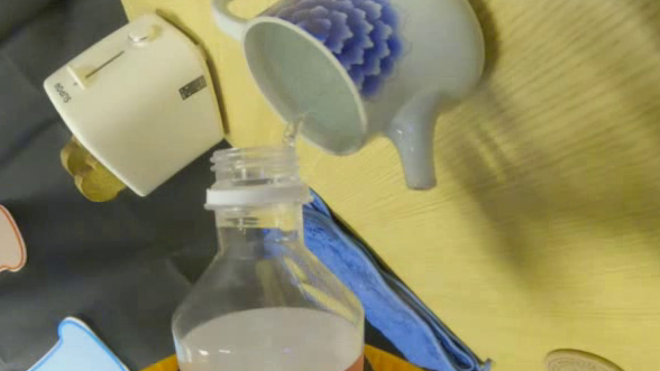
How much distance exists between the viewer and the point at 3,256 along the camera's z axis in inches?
15.37

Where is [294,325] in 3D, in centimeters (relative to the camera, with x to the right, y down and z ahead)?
(-0.8, 4.1, 8.6)

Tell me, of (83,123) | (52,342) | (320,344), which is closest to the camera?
(320,344)

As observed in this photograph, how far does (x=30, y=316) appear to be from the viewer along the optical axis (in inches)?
14.62

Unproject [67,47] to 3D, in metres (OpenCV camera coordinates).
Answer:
(-0.429, -0.278, 0.447)

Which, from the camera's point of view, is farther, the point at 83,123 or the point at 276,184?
the point at 83,123

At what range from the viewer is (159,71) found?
29.6 centimetres

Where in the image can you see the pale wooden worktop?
(612, 126)

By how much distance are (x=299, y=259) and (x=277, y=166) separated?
0.101 feet

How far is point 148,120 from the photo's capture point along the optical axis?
320 millimetres

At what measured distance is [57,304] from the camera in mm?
391

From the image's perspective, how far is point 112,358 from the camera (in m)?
0.39

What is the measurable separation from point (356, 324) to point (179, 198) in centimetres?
44.7

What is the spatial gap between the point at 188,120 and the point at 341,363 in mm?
349

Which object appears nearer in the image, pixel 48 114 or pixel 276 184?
pixel 276 184

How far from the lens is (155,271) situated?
0.45m

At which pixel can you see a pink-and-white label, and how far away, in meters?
[273, 350], 0.082 meters

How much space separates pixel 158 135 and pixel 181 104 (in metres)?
0.04

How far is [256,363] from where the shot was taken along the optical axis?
8.0cm
